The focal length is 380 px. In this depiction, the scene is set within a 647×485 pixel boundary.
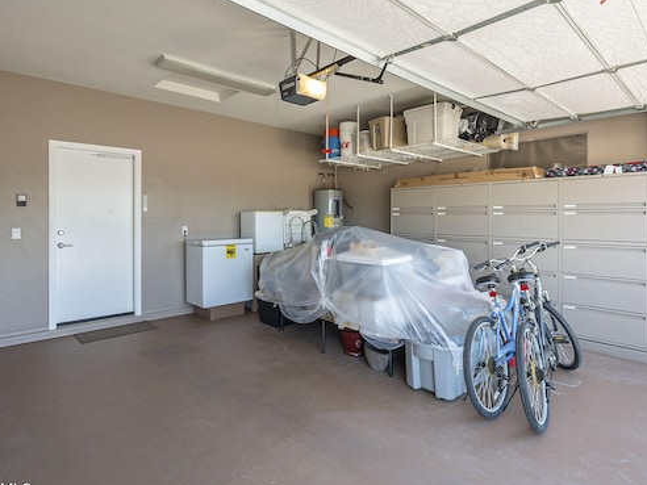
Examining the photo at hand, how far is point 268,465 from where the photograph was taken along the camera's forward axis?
2111mm

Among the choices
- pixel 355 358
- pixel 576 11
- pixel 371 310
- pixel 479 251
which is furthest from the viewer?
pixel 479 251

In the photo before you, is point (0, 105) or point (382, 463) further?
point (0, 105)

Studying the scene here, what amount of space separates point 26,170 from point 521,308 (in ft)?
16.2

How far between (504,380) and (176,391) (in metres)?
2.44

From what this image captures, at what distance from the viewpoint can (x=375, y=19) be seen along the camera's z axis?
6.76 feet

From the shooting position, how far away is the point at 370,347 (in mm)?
3329

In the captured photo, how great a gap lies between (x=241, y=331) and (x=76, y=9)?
331 cm

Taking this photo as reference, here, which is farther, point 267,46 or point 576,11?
point 267,46

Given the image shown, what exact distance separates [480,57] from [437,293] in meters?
1.74

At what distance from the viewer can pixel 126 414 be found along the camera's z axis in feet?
8.93

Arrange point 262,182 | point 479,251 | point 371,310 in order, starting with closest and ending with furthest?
point 371,310 < point 479,251 < point 262,182

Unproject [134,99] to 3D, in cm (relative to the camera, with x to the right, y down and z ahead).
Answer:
(-228, -176, 482)

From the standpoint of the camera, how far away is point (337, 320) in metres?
3.35

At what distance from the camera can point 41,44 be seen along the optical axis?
3.37 meters

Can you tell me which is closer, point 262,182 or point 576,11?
point 576,11

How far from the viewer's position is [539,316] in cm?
268

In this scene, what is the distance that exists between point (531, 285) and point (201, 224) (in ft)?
14.1

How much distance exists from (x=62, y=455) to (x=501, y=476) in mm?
2412

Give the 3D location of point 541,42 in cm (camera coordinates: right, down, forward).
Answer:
(134, -123, 218)

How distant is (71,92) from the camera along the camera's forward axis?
174 inches

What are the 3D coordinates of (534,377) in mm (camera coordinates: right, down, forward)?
(1381, 883, 2361)

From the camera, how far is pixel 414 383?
9.55 ft
